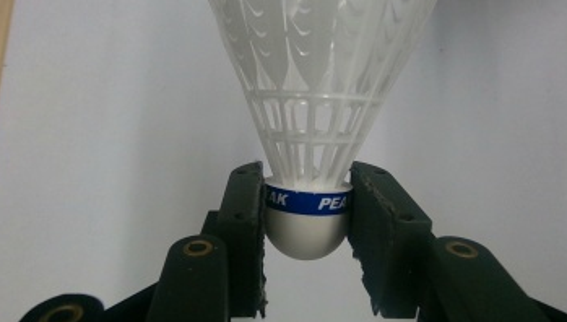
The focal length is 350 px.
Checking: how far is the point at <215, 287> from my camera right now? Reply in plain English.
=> The camera depth at the point at <215, 287> is 2.3 inches.
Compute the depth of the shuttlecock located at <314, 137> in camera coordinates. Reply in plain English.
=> Measured from the camera, the shuttlecock located at <314, 137> is 3.0 inches away.
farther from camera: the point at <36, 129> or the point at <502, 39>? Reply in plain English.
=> In this photo, of the point at <36, 129> and the point at <502, 39>, the more distant one is the point at <36, 129>.
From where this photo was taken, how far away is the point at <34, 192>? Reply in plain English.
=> Seen from the camera, the point at <34, 192> lies at a depth of 11.9 inches.
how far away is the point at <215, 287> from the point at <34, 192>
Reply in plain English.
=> Going straight from the point at <34, 192> to the point at <215, 287> covers 12.6 inches.
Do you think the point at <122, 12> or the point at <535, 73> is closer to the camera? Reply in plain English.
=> Looking at the point at <122, 12> and the point at <535, 73>, the camera sits closer to the point at <535, 73>.
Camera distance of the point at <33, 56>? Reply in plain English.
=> The distance between the camera and the point at <33, 56> comes out to 13.0 inches.
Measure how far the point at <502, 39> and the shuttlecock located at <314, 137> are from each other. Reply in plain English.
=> From the point at <502, 39> to the shuttlecock located at <314, 137> it is 10.2 inches.
